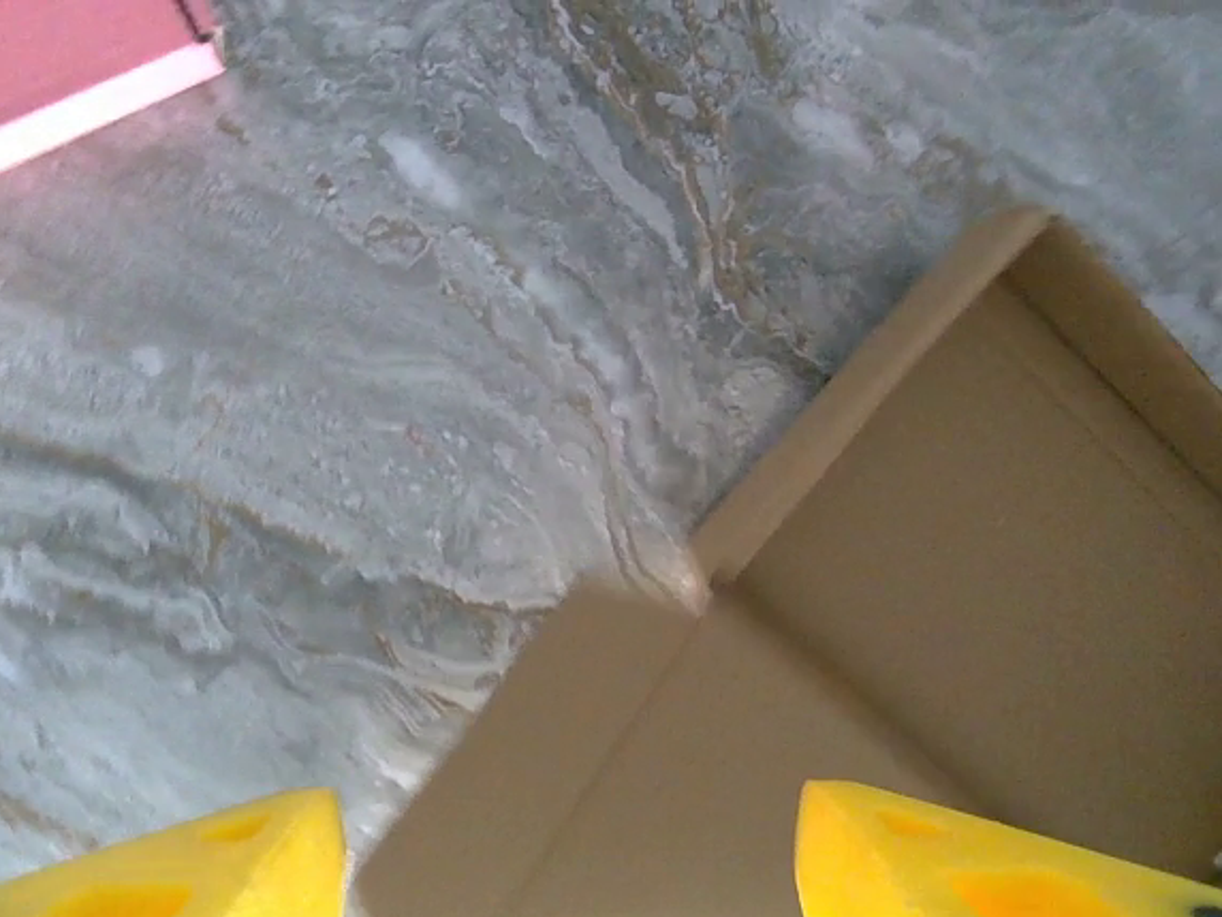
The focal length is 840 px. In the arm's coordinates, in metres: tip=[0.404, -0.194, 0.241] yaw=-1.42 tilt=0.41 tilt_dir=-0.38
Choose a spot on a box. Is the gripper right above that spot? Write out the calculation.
Box: at (966, 610)
Where the gripper would land: (433, 553)
Gap right in the picture ≈ 0.215 m
Gap up in the picture ≈ -0.029 m
Picture right, in the arm's axes = (cos(yaw), sin(yaw)) = (cos(-1.42), sin(-1.42)) = (0.150, -0.989)
Picture up, in the arm's axes = (-sin(yaw), cos(yaw)) = (0.989, 0.150)
Move = gap right * picture right + gap up * picture up = 0.215 * (0.150, -0.989) + (-0.029) * (0.989, 0.150) = (0.004, -0.217) m
Target = tip + move = (0.404, -0.194) + (0.004, -0.217) = (0.408, -0.411) m
Length of the move = sqrt(0.004^2 + (-0.217)^2) = 0.217 m
Lined up (within 0.02 m)? 0.217 >= 0.02, so no
